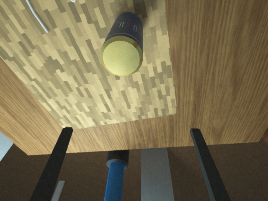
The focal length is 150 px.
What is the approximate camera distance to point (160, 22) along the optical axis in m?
0.279

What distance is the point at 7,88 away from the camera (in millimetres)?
397

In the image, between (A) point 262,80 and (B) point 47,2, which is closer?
(B) point 47,2

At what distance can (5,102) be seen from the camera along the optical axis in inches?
16.93

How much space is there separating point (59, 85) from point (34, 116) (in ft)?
0.539

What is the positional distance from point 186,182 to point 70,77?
2711mm

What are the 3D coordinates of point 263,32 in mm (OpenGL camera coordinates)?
(242, 126, -284)

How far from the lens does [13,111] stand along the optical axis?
17.93 inches

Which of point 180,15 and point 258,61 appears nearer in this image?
point 180,15

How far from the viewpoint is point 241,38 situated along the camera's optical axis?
29.2cm

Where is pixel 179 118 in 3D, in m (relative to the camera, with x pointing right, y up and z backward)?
(0.133, -0.053, -0.446)

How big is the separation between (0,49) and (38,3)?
14.6cm

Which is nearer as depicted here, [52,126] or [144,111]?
[144,111]

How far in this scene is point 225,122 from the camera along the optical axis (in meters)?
0.450

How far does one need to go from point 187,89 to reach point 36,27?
351 mm

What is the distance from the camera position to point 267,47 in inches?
11.86

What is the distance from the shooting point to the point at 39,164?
226.5 centimetres
